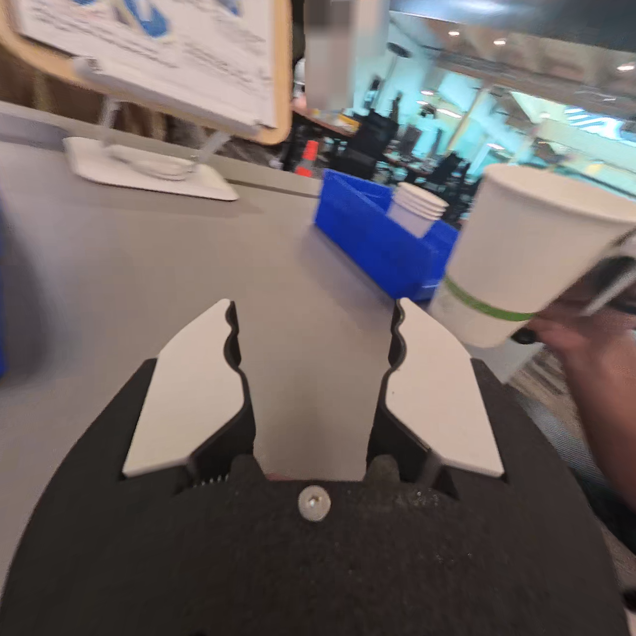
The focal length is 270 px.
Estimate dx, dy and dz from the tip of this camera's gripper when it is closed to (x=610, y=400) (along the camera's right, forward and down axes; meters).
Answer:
(0.312, 0.140, 0.097)

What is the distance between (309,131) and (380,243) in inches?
151.02

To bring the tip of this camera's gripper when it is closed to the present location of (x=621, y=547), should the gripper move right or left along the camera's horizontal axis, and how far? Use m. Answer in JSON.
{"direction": "right", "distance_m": 0.407}

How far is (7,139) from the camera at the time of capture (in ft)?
1.178

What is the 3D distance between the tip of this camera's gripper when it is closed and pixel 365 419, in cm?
14.4

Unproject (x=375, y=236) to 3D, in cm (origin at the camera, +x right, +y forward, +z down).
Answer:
(9.4, 43.2, -13.2)

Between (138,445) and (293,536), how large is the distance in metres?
0.042

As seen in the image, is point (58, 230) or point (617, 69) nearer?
point (58, 230)

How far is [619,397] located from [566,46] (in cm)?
653.4

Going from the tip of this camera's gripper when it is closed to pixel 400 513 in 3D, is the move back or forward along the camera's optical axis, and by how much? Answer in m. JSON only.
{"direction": "back", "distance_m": 0.096}

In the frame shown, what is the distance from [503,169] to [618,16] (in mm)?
4949

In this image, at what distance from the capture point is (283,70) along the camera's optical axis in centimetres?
42.8

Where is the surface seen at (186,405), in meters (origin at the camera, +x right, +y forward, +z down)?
(-0.035, 0.072, 0.024)

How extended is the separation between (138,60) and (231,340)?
15.93 inches

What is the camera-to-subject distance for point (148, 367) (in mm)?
84

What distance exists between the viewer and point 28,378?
0.543 feet

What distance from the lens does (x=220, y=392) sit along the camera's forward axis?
76 millimetres

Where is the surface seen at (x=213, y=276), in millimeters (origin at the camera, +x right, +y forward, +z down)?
(-120, 307, -48)

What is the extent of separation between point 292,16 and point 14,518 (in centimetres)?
236.9

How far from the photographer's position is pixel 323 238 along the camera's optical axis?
1.710 ft

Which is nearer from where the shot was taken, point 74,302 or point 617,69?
point 74,302

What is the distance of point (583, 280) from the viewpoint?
20.3 cm

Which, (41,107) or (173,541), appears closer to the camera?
(173,541)

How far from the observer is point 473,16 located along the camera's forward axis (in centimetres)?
363.7

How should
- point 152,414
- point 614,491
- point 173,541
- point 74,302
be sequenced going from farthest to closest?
point 614,491, point 74,302, point 152,414, point 173,541

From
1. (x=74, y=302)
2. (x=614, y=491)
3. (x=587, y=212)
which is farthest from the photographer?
(x=614, y=491)

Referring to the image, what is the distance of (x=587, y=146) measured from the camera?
4.862 m
